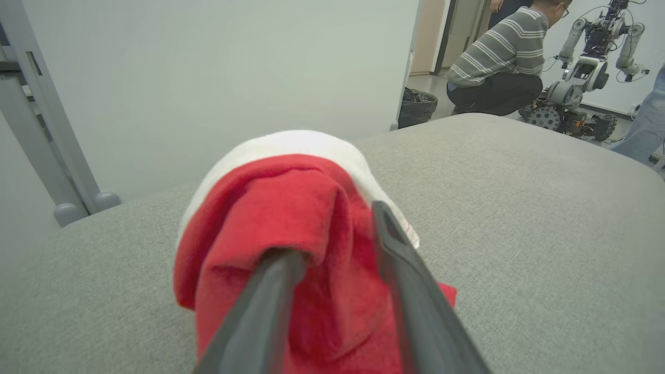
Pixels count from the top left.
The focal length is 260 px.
Question: depth from camera for the person located at (498, 67)
I need it in cm. Leave out the unit.
Answer: 143.7

Question: What is the depth value of the surface at (438, 50) in cm? Leave out the unit.
Answer: 375.4

Question: From the camera, how far is the surface at (241, 55) in cm? Leave out the unit.
Answer: 57.0

Question: Estimate how far from the lens the surface at (109, 136) is. I need it in cm. Leave out the unit.
Answer: 47.9

